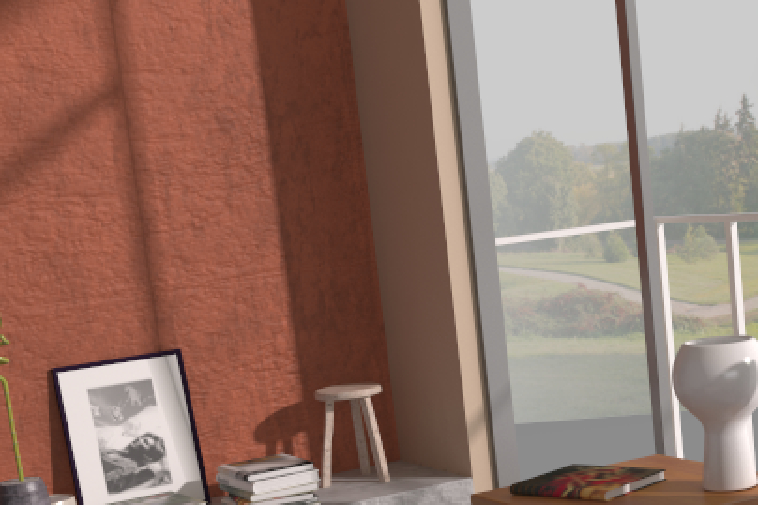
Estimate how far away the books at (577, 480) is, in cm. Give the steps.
Endpoints: (519, 481), (654, 484)
Actual size: about 32.3 cm
Apparent size = sqrt((654 - 519)^2 + (484 - 481)^2) = 135 px
Focal length: about 1660 px
Distance from the camera = focal length * actual size / apparent size = 1660 * 32.3 / 135 = 397.2 cm
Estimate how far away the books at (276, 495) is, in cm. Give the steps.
Endpoints: (226, 495), (317, 480)
Actual size: about 31.7 cm
Apparent size = sqrt((317 - 226)^2 + (495 - 480)^2) = 92 px
Distance from the camera = focal length * actual size / apparent size = 1660 * 31.7 / 92 = 572.0 cm
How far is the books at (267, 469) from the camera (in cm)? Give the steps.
Endpoints: (218, 470), (317, 471)
Actual size: about 33.9 cm
Apparent size = sqrt((317 - 218)^2 + (471 - 470)^2) = 99 px
Distance from the camera = focal length * actual size / apparent size = 1660 * 33.9 / 99 = 568.4 cm
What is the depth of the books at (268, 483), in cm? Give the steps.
Endpoints: (218, 485), (318, 478)
Actual size: about 34.2 cm
Apparent size = sqrt((318 - 218)^2 + (485 - 478)^2) = 100 px
Distance from the camera = focal length * actual size / apparent size = 1660 * 34.2 / 100 = 567.7 cm
